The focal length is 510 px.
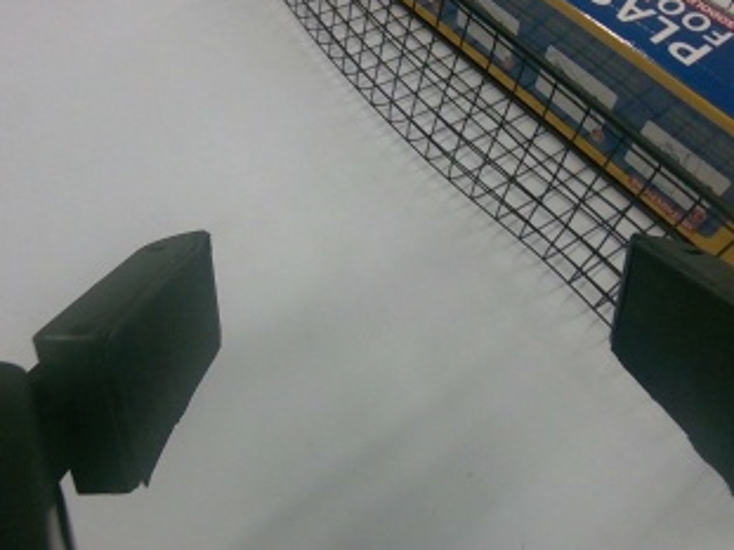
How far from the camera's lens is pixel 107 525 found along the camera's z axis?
0.163m

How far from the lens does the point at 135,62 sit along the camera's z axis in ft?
0.873

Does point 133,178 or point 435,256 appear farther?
point 133,178

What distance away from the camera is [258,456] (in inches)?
6.76

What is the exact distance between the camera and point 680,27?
7.22 inches

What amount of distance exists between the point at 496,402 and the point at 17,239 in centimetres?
20.2

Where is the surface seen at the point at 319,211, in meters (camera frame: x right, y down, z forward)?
(-0.020, -0.027, 0.219)

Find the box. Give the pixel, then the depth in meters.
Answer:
(711, 123), 0.169 meters

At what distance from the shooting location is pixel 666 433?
0.173 m

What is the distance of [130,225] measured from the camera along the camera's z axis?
0.713ft

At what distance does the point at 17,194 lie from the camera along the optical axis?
0.743 feet

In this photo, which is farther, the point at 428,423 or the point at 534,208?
the point at 534,208

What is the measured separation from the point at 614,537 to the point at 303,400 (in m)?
0.110

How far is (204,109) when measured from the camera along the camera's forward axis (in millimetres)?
249

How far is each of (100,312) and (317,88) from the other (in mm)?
208

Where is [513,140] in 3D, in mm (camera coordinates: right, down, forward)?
(68, -62, 234)

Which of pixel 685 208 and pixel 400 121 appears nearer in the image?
pixel 685 208

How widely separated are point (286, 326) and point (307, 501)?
62mm
